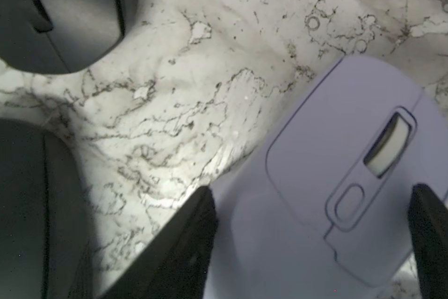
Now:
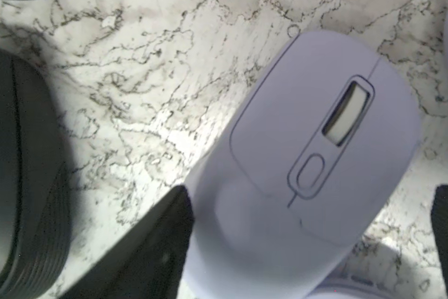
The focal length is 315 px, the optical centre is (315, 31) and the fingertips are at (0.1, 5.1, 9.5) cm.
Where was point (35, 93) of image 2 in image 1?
[63, 169]
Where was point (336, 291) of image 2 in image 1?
out of view
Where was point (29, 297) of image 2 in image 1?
out of view
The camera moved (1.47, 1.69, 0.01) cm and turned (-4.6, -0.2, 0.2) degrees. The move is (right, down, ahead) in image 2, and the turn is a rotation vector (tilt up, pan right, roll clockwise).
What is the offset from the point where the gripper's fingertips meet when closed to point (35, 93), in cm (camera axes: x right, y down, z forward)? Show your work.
Match in image 1: (63, 169)
Lens distortion: small, but non-square pixels can throw off triangulation
Estimated depth ≈ 12.3 cm
Right of the camera = (x − centre x) × depth ÷ focal length = (35 − 315) × 12.3 ÷ 315 = -10.9 cm
Down from the camera = (y − centre y) × depth ÷ focal length = (93 − 31) × 12.3 ÷ 315 = 2.4 cm
Offset = (right, down, depth) − fingertips = (-10.9, 2.4, 12.3) − (0.1, 5.1, 9.5) = (-11.0, -2.7, 2.8) cm
Would the fingertips close on that exact spot? no
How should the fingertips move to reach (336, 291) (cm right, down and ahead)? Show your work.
Match in image 1: out of view, so can't triangulate
Estimated depth ≈ 11.7 cm
Right of the camera ≈ 0.8 cm
Down from the camera ≈ 9.0 cm
Offset = (right, down, depth) − fingertips = (0.8, 9.0, 11.7) − (0.1, 5.1, 9.5) = (0.7, 3.9, 2.2) cm
Would the fingertips close on that exact spot? no
